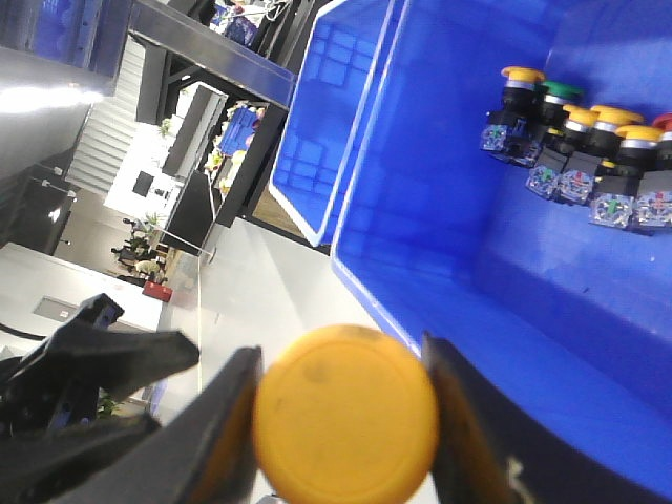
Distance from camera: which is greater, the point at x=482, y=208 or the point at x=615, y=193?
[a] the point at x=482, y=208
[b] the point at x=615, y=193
[a]
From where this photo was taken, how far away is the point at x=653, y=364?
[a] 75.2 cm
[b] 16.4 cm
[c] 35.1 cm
[c]
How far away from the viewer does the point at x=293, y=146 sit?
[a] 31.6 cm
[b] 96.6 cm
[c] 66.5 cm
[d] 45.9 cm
[b]
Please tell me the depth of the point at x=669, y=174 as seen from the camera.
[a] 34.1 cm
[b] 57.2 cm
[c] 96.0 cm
[a]
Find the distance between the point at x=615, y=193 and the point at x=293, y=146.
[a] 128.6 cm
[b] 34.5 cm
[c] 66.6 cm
[c]
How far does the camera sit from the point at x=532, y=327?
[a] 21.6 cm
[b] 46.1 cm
[b]
